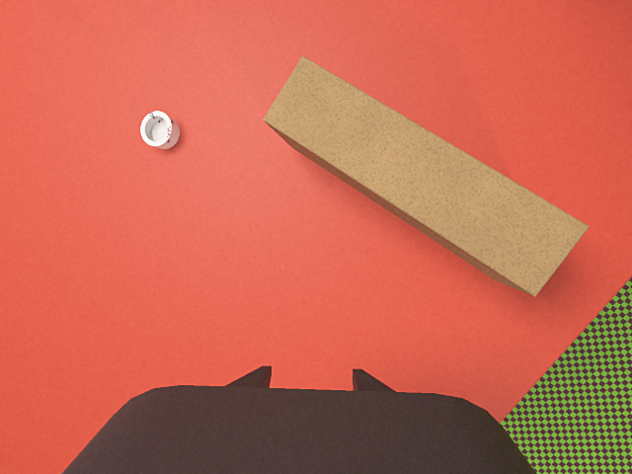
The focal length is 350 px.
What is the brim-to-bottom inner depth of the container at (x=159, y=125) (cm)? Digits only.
1.0
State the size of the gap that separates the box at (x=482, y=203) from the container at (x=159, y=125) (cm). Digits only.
10.7
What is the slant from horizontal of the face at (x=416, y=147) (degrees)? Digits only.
0
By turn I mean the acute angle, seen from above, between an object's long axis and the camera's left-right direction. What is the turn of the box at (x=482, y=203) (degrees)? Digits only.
34
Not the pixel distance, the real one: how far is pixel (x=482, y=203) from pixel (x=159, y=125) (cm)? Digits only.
27.6
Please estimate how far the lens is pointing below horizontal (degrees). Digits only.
78
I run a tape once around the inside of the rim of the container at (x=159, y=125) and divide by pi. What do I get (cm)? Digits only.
2.3
